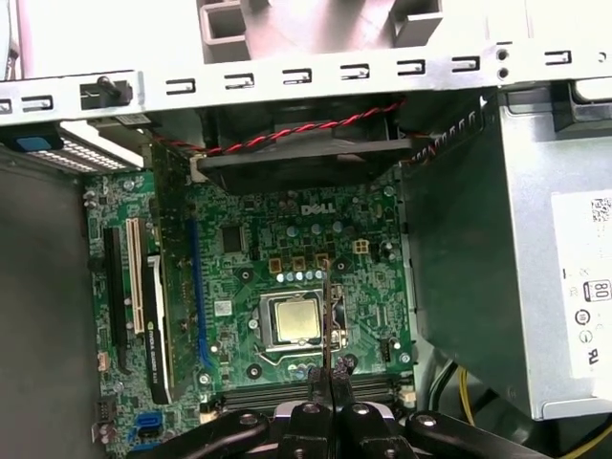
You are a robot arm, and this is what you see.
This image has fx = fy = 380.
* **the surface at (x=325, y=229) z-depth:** 30 cm
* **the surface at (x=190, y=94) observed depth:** 14 cm
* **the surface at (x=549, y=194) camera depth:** 16 cm
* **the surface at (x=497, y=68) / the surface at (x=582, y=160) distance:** 6 cm
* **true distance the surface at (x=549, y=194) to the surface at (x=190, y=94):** 15 cm
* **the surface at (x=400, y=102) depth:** 16 cm
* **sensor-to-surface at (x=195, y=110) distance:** 15 cm
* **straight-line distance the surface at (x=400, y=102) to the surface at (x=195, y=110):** 8 cm
